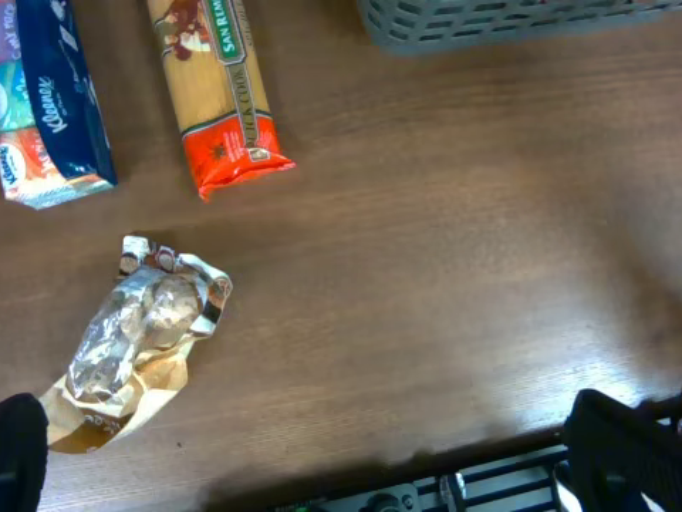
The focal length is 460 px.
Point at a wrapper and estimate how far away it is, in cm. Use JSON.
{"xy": [161, 307], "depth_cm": 36.3}
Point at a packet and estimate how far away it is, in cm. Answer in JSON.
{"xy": [54, 162], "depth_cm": 35.7}
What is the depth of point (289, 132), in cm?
43.6
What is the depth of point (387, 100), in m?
0.447
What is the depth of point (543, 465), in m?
0.422
